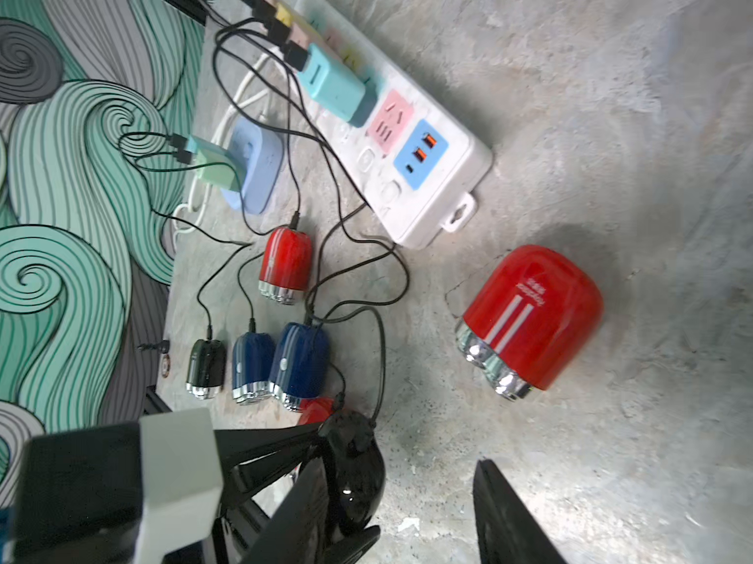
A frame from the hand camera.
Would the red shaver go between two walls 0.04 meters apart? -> no
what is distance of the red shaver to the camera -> around 0.159 meters
